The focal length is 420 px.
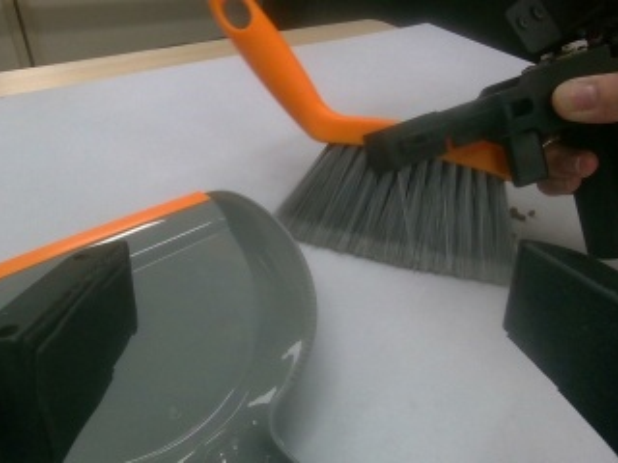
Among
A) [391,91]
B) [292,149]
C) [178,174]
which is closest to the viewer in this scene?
[178,174]

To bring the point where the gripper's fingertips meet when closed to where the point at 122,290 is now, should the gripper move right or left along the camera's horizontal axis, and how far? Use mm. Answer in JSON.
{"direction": "left", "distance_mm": 38}

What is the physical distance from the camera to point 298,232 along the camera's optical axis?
0.249m

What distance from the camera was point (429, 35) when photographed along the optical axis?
621 millimetres

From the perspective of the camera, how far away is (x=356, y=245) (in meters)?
0.246

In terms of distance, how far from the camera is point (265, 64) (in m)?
0.225

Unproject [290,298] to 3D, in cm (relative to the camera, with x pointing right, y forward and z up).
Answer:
(-0.9, 19.5, -3.1)

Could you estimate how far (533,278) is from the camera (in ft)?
0.279

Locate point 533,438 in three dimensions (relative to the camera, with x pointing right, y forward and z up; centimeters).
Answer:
(9.4, 18.2, -8.7)

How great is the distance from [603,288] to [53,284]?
91mm

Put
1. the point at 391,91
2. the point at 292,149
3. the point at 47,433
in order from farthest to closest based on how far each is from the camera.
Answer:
the point at 391,91
the point at 292,149
the point at 47,433

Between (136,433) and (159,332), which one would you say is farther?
(159,332)

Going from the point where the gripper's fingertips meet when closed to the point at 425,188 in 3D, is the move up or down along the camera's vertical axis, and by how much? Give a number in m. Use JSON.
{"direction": "up", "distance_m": 0.032}

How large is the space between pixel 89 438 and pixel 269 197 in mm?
170

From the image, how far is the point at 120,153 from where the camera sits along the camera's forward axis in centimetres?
28.4

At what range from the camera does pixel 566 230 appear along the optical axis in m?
0.302

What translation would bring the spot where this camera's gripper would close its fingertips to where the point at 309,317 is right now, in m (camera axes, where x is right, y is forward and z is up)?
(-0.001, 0.059, -0.028)

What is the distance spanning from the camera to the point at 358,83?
446mm

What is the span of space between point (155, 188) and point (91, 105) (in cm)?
12.7

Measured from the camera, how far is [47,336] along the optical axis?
5.9 cm

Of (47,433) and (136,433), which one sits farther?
(136,433)

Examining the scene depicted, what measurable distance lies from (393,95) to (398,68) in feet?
0.271

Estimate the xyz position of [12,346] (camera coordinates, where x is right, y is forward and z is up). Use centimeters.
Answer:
(-4.0, 5.3, -1.5)

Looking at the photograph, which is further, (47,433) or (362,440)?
(362,440)

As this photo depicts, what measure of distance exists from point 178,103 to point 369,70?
9.18 inches

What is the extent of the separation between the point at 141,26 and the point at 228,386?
1.545 m

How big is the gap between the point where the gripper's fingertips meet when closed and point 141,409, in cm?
10.1
